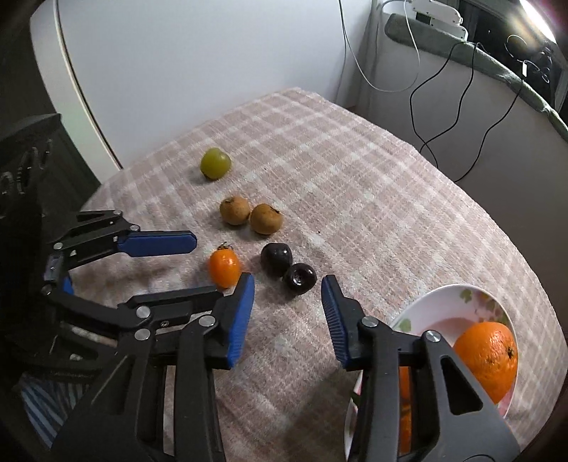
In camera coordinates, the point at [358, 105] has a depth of 568 millimeters.
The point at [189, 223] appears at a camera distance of 195 millimeters.
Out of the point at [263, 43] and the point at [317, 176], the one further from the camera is the point at [263, 43].
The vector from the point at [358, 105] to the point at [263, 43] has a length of 393 millimeters.
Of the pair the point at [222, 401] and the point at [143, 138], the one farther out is the point at [143, 138].
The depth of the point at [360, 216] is 200 millimeters.
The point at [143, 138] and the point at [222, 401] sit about 346 millimeters from each other.
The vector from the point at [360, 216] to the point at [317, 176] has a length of 63 millimeters.
